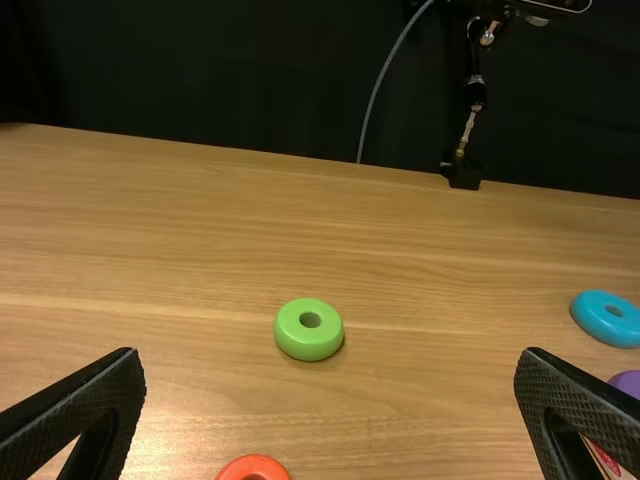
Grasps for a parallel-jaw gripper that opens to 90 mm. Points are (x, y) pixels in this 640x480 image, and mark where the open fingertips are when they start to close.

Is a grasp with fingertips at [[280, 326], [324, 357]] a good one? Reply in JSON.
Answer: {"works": false, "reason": "too_narrow"}

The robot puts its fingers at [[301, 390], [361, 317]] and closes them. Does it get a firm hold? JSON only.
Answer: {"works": false, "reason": "slips"}

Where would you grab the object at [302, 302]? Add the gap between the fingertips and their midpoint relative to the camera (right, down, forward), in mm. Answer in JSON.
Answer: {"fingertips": [[259, 326], [355, 344]], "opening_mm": 74, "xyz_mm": [-12, 74, 296]}

